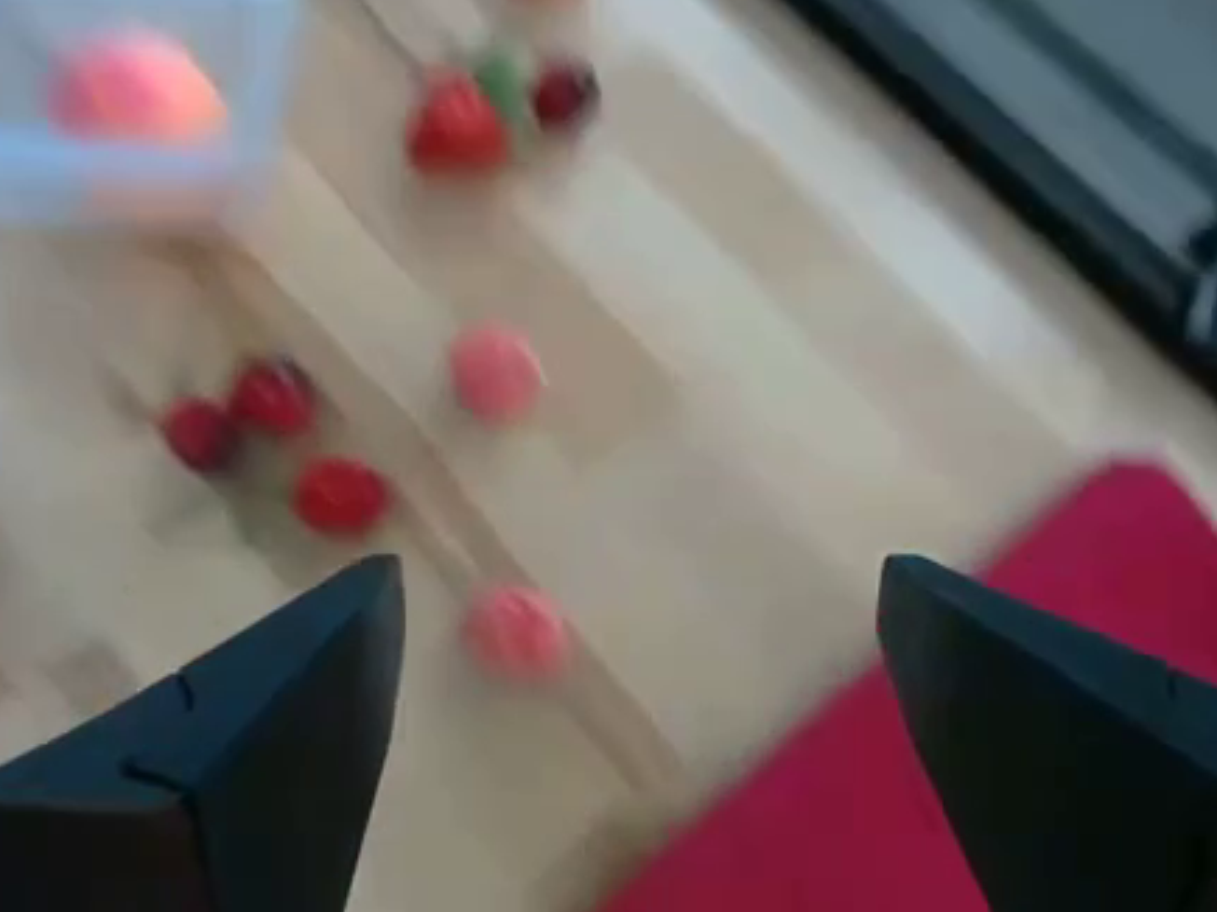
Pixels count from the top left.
[request] Give me the width of the red toy strawberry near (457, 138), please.
[reply] 2.9 centimetres.
[request] Would you mind estimating how wide the small red cherry near (339, 493) is?
[A] 1.2 centimetres
[B] 5.0 centimetres
[C] 2.5 centimetres
[reply] [C] 2.5 centimetres
[request] Which is closer to where the photo was taken from, the red toy strawberry near (457, 138) or the small red cherry near (339, 493)?
[A] the red toy strawberry
[B] the small red cherry
[reply] [B] the small red cherry
[request] So how far is the red toy strawberry near (457, 138) from the small red cherry near (339, 493)?
[A] 4.9 centimetres
[B] 7.7 centimetres
[C] 3.1 centimetres
[D] 12.2 centimetres
[reply] [D] 12.2 centimetres
